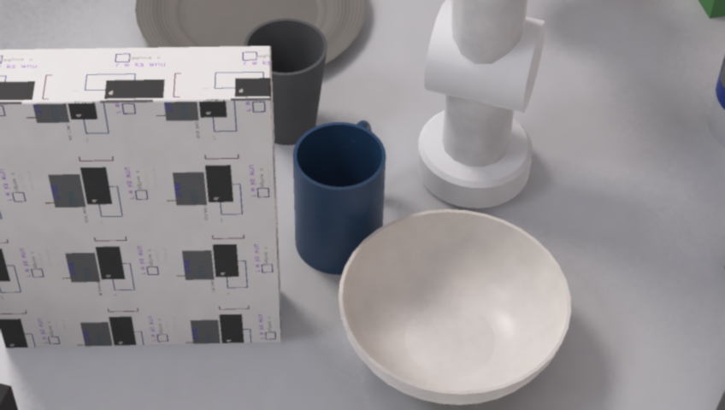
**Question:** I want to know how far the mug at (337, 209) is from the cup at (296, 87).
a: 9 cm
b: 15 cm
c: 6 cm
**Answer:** b

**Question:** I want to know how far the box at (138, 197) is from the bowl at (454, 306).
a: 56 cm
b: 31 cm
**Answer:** b

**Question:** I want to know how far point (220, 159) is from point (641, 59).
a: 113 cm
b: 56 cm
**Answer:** b

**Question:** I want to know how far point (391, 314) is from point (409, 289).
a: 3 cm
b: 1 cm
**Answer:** a

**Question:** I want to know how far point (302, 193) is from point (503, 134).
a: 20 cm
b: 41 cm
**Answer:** a

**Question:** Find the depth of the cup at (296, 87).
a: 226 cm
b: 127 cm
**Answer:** b

